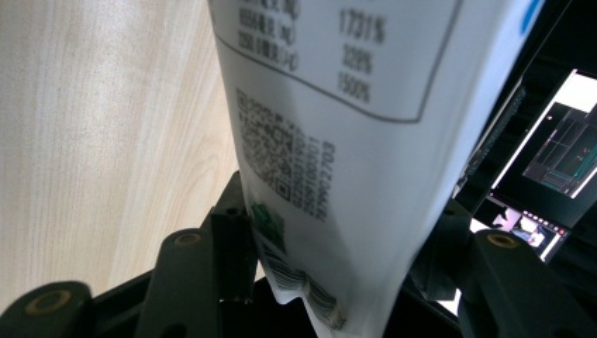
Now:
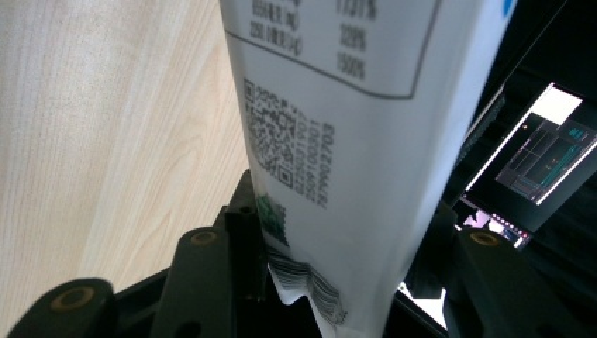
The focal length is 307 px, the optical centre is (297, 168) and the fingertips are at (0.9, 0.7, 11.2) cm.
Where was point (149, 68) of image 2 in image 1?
[162, 91]
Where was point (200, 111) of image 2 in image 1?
[215, 131]
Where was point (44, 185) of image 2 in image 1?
[66, 216]
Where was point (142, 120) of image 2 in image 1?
[158, 144]
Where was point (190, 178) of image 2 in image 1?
[209, 198]
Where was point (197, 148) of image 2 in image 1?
[214, 167]
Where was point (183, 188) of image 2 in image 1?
[202, 209]
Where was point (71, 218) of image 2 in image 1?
[94, 248]
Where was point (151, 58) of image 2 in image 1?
[162, 82]
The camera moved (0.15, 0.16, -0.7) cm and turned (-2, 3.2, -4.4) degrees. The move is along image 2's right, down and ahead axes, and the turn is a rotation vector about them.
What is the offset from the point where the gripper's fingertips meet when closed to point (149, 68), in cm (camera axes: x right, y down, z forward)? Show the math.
In image 1: (162, 91)
Lens distortion: small
Without the rotation = (162, 91) rotated by (2, -3.2, 4.4) degrees = (147, 66)
Shift in x = 147 - 149 = -2 px, too small to triangulate
Estimated depth ~ 19.1 cm
Right of the camera = (x - centre x) * depth / focal length = (149 - 297) * 19.1 / 307 = -9.2 cm
Down from the camera = (y - centre y) * depth / focal length = (68 - 168) * 19.1 / 307 = -6.2 cm
From the fingertips = (right, down, depth) - fingertips = (-9.2, -6.2, 19.1) - (0.9, 0.7, 11.2) = (-10.1, -6.9, 7.9) cm
Would the fingertips close on that exact spot? no
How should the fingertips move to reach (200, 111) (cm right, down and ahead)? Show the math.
In image 1: (215, 131)
Lens distortion: small
Without the rotation = (215, 131) rotated by (2, -3.2, 4.4) degrees = (199, 112)
Shift in x = 199 - 200 = -1 px, too small to triangulate
Estimated depth ~ 24.5 cm
Right of the camera = (x - centre x) * depth / focal length = (200 - 297) * 24.5 / 307 = -7.7 cm
Down from the camera = (y - centre y) * depth / focal length = (111 - 168) * 24.5 / 307 = -4.5 cm
From the fingertips = (right, down, depth) - fingertips = (-7.7, -4.5, 24.5) - (0.9, 0.7, 11.2) = (-8.6, -5.2, 13.3) cm
Would the fingertips close on that exact spot? no
